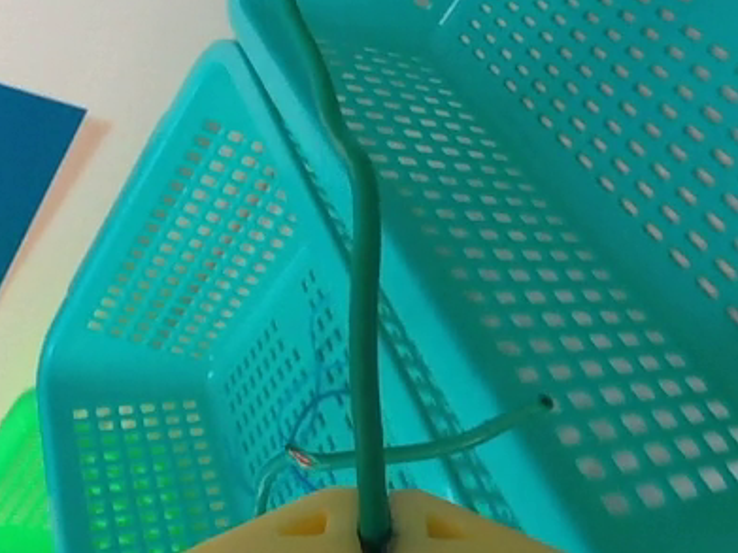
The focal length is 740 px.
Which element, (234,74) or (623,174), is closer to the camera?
(623,174)

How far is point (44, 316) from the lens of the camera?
20.30 inches

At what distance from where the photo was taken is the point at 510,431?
0.622 feet

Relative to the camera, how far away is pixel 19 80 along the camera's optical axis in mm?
387

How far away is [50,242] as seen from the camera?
1.546 feet

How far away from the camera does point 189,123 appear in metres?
0.37

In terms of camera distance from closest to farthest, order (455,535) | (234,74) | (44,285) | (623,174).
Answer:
(455,535), (623,174), (234,74), (44,285)

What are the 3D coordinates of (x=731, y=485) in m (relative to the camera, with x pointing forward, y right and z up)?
(0.208, 0.102, -0.059)

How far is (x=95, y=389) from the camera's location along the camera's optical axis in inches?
18.17

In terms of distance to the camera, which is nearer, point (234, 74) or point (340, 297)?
point (340, 297)

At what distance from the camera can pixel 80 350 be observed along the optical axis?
0.45 m

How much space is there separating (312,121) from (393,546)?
0.22 m

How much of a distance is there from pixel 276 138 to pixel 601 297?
0.14m

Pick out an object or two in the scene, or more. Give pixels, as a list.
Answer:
- green cable [363,187]

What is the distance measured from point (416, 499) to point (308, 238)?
0.621 ft

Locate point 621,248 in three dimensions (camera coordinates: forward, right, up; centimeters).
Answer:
(28.7, 9.8, 1.1)

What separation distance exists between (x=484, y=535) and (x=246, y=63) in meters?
0.28

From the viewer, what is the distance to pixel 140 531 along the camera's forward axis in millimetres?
414
